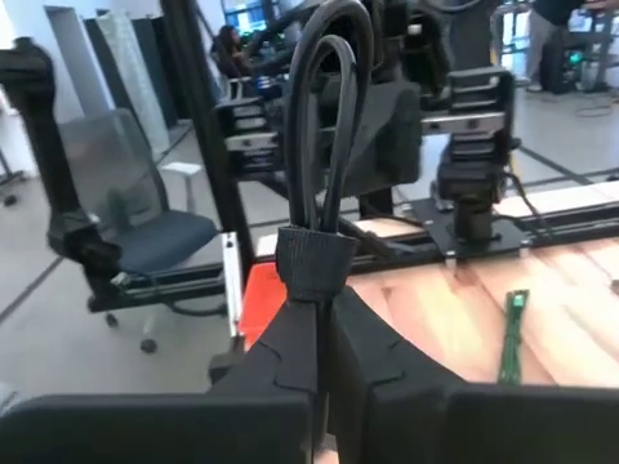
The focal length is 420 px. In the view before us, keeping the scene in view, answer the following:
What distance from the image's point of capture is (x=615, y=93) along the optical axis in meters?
4.293

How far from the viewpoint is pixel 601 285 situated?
1.843 ft

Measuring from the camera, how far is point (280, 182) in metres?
0.583

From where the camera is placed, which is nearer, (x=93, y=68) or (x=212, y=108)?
(x=212, y=108)

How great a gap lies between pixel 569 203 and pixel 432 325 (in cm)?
39.0

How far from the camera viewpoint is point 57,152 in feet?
1.914

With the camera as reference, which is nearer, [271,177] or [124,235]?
[271,177]

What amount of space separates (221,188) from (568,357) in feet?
1.525

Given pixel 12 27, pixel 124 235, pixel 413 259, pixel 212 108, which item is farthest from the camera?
pixel 12 27

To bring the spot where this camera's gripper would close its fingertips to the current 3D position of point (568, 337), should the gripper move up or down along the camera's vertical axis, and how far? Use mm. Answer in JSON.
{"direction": "down", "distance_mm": 99}

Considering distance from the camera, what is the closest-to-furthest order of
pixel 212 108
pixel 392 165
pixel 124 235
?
pixel 392 165, pixel 212 108, pixel 124 235

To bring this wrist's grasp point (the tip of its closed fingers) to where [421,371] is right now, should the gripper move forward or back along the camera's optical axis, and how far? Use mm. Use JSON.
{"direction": "back", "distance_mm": 44}

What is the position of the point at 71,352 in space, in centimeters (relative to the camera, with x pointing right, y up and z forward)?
(-116.9, -59.2, 194.5)

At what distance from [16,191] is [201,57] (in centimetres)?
551.1

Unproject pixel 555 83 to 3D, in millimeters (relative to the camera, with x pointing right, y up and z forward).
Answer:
(2604, 1589, 4658)

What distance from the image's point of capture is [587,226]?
0.667m

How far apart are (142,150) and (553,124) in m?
3.557

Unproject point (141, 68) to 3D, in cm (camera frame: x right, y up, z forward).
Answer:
(-210.7, 203.9, 505.1)

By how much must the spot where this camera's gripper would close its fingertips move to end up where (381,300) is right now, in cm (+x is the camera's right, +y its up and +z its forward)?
(9.8, -7.9, 49.2)

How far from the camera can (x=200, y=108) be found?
540 mm

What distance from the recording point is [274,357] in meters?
0.068

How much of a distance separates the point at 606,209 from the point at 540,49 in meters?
4.891

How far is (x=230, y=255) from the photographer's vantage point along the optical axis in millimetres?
618

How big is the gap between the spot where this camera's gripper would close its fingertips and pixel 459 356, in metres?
0.432

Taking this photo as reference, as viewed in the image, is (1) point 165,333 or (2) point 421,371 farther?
(1) point 165,333

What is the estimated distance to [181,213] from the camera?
2.165 meters

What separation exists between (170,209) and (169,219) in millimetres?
135
